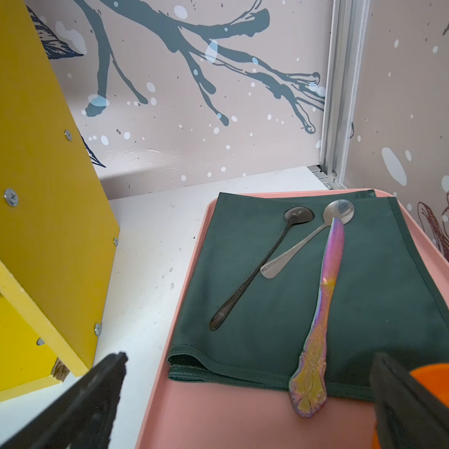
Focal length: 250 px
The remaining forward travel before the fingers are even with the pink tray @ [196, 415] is 0.040 metres.
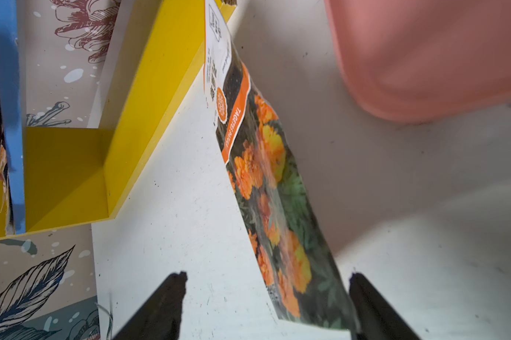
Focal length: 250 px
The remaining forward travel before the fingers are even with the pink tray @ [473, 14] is 0.043 metres.
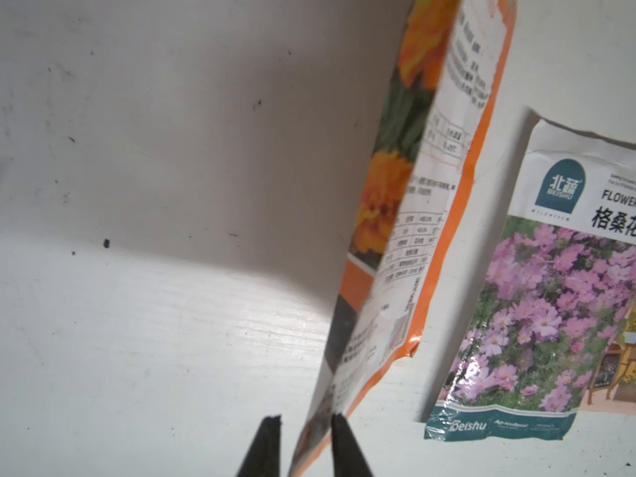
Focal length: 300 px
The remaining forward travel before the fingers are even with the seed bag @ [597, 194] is 0.087 metres.
